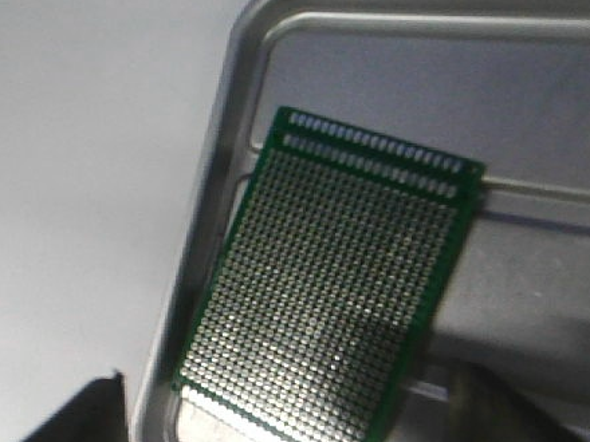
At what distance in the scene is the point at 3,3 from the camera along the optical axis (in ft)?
0.835

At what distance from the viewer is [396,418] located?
0.544 ft

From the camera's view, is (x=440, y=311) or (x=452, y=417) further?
(x=440, y=311)

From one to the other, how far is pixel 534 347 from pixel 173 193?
4.50 inches

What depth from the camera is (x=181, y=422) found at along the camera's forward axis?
18.8cm

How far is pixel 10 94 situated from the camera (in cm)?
24.4

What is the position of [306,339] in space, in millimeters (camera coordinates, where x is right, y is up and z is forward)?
(3, -32, 178)

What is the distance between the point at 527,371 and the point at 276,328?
0.214 feet

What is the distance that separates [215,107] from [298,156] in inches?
1.30

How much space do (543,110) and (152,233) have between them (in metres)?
0.119

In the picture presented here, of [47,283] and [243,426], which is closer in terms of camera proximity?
[243,426]

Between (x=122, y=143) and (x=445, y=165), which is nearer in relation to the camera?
(x=445, y=165)

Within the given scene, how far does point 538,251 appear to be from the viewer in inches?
6.31

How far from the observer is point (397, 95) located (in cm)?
18.2

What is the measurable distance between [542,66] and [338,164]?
5.6 centimetres

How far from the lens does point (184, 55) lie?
0.216 metres

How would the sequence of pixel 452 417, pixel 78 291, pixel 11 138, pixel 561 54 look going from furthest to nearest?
pixel 11 138 → pixel 78 291 → pixel 561 54 → pixel 452 417

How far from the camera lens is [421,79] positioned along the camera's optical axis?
7.07 inches

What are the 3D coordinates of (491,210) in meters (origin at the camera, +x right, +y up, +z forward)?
(0.049, 0.002, 0.166)

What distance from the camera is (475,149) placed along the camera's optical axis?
6.72 inches

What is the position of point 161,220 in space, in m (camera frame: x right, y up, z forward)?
(-0.042, 0.000, 0.208)

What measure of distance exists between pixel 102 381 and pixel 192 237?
0.086 metres

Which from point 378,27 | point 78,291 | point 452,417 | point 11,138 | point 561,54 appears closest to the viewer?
point 452,417
